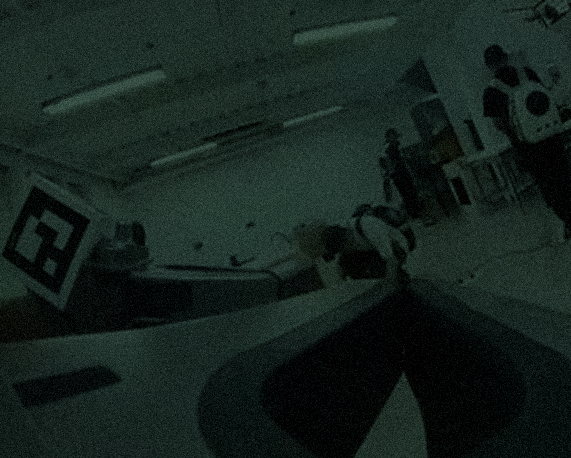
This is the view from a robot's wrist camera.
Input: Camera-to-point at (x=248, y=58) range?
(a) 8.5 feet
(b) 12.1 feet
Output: b
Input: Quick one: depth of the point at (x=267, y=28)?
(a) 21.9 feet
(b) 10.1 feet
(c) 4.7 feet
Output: b
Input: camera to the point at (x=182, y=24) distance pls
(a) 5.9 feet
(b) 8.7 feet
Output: b
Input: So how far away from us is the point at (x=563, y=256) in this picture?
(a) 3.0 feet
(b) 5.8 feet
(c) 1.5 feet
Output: b
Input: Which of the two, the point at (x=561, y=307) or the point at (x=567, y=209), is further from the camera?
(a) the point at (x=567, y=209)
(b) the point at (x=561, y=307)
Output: a
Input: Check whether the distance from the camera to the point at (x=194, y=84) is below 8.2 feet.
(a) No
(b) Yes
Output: a
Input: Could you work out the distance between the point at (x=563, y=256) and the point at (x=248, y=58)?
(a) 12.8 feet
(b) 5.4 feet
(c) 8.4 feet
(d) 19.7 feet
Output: a
